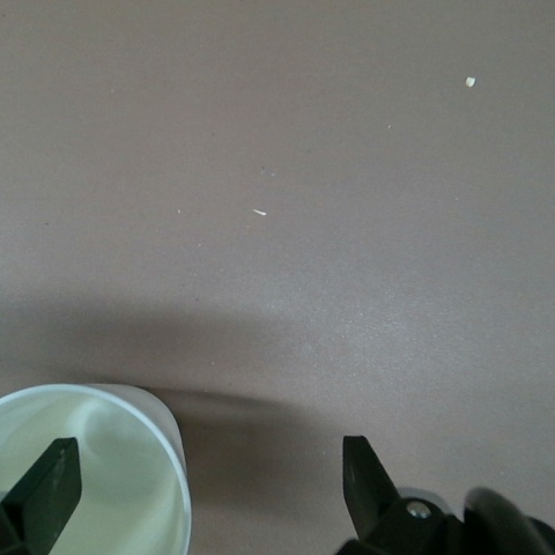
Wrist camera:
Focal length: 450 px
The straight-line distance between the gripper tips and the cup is 7cm.
